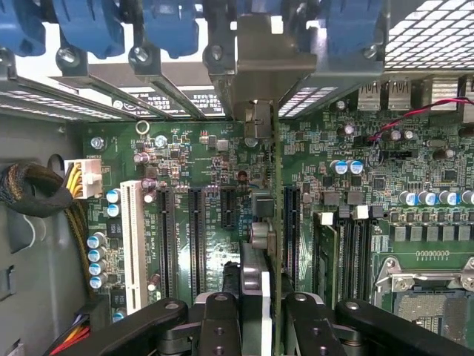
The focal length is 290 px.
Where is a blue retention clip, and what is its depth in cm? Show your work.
Position in the image: (171, 29)
Edges: (144, 29), (198, 29)
Size in pixels = 198 - 144 = 54 px
Real size: about 1.3 cm
Depth = focal length * real size / size in pixels = 290 * 1.3 / 54 = 7.0 cm
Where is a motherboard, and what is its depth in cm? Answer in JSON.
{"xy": [415, 185], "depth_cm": 18.8}
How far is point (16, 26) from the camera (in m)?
0.067
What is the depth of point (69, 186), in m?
0.159
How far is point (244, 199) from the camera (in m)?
0.191
